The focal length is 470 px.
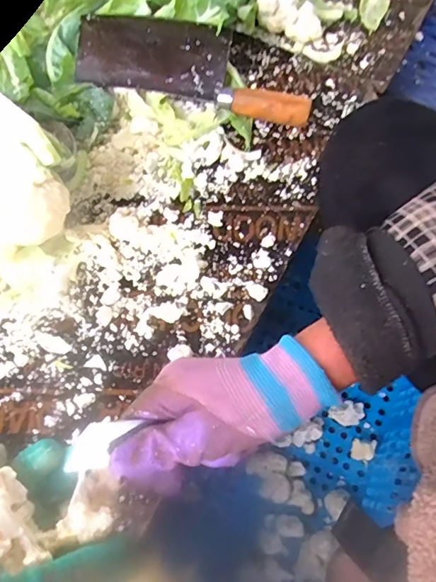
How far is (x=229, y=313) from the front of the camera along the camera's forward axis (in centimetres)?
45.6

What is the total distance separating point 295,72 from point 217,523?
0.639m

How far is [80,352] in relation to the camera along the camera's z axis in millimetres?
449

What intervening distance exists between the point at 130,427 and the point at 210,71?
415mm

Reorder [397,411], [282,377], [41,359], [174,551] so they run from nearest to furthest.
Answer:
[282,377]
[41,359]
[174,551]
[397,411]

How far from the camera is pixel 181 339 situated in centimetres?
45.0

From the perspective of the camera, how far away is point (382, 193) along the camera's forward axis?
0.389m

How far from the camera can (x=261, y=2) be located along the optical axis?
0.588 metres

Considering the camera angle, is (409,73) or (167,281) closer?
(167,281)

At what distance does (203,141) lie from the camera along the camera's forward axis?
519 millimetres

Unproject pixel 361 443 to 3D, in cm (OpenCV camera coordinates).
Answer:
(22.4, 23.8, 72.9)

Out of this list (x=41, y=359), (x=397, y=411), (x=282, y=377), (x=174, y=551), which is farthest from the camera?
(x=397, y=411)

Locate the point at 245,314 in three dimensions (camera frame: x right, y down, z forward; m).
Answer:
(0.027, 0.022, 0.456)

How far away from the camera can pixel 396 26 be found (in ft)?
2.044

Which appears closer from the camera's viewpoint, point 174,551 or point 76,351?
point 76,351

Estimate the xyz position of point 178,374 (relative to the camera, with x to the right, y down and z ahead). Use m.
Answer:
(-0.026, 0.054, 0.301)

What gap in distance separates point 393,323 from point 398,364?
29mm

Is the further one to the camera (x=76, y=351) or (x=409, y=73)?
(x=409, y=73)

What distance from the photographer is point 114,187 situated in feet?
1.684

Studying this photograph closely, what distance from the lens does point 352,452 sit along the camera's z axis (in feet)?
2.408

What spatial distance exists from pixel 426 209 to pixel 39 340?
358 mm

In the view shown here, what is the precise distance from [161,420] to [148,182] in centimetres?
29.9

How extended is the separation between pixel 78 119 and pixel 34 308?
0.718ft
